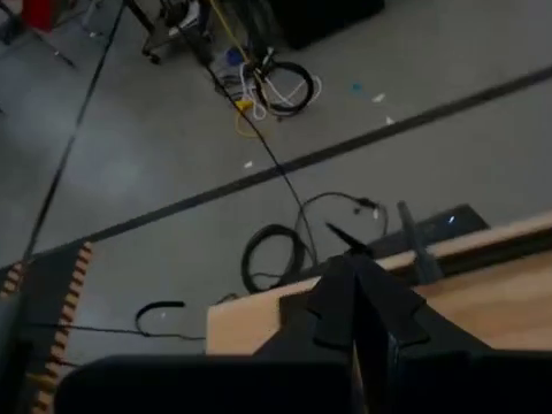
Depth of the surface at (422, 75) from the viewer, in feet?
Around 5.7 feet
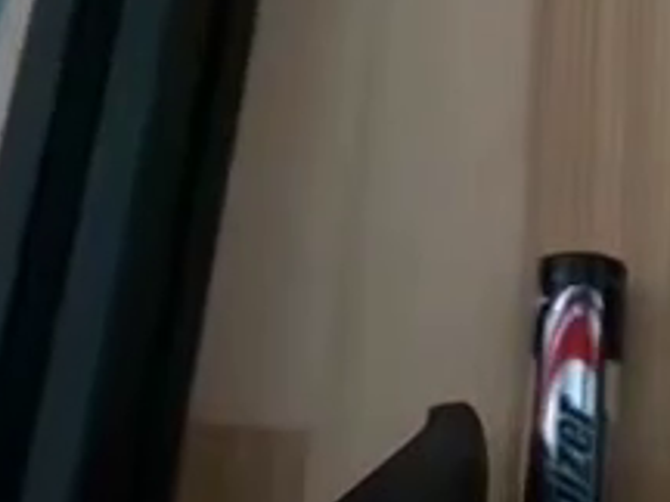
Depth of the surface at (615, 181) from the viewer, in feet?
Around 0.4 feet
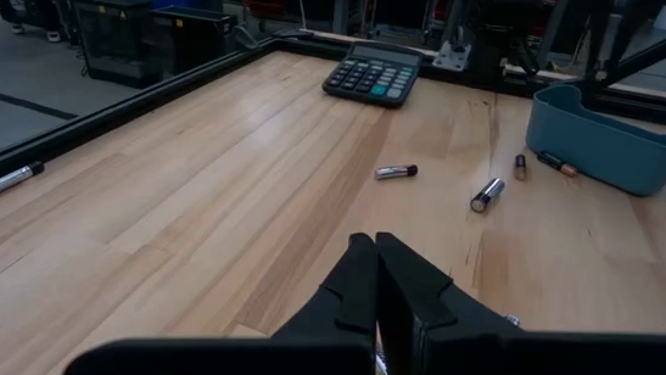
Depth of the surface at (60, 208) from the viewer, in feet?
Around 1.0 feet
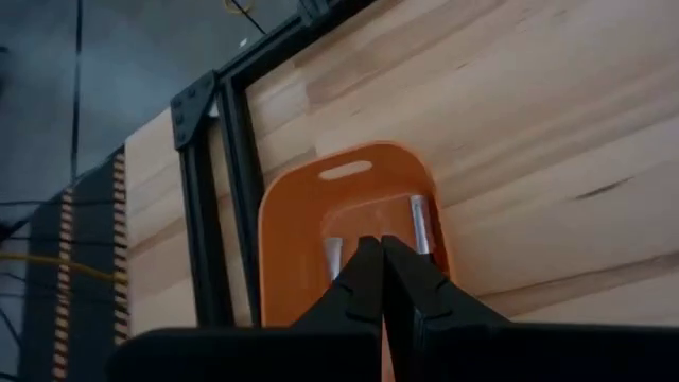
Depth of the surface at (308, 165) from the viewer, in feet?
Around 0.7 feet
